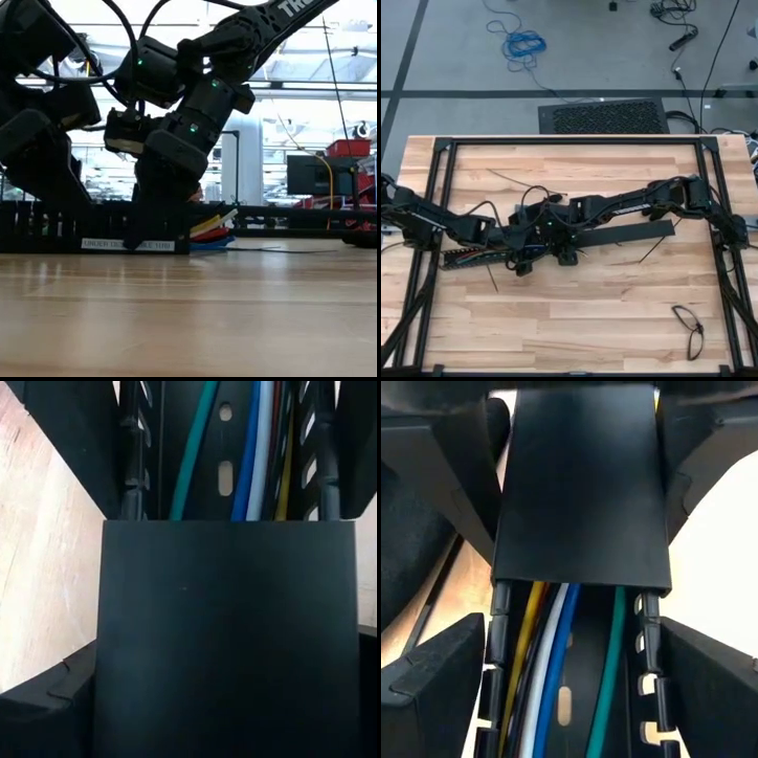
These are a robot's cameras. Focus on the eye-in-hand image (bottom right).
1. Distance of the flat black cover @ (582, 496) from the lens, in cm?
roughly 10.3 centimetres
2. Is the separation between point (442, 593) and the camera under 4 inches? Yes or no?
no
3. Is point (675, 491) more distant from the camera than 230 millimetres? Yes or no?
no
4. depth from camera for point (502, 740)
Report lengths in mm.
roughly 95 millimetres
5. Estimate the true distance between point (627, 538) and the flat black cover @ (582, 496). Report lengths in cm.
roughly 1.9 centimetres
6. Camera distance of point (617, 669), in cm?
roughly 11.7 centimetres
